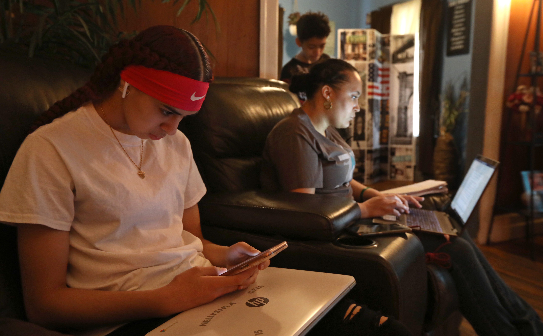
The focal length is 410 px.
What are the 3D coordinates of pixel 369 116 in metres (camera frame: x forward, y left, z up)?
(4.71, -1.13, 0.59)

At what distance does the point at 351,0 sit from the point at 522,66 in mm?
3094

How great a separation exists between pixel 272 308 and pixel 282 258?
0.35 m

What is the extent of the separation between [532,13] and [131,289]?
3.27 m

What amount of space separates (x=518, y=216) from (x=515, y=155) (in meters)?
0.48

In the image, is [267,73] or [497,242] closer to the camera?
[267,73]

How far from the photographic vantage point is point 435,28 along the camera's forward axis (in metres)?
4.32

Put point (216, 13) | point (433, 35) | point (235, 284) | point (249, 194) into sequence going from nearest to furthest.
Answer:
point (235, 284)
point (249, 194)
point (216, 13)
point (433, 35)

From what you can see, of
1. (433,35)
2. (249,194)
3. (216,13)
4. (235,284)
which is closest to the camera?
(235,284)

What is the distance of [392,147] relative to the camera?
4.97 m

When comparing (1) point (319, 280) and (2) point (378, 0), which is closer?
(1) point (319, 280)

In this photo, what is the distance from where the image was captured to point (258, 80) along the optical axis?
1827 millimetres

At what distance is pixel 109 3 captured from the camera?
4.41 ft

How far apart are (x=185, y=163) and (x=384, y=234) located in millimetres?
565

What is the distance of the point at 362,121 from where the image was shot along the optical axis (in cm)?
470

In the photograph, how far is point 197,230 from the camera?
109cm

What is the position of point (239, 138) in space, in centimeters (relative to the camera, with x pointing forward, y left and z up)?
(158, 12, 11)

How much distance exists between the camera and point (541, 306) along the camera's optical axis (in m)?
2.02

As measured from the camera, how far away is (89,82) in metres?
0.89

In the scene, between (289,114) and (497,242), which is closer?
(289,114)

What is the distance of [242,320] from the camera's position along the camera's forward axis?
71 centimetres

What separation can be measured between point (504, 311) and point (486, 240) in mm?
1855

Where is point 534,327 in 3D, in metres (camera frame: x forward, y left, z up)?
(1.34, -0.86, -0.52)
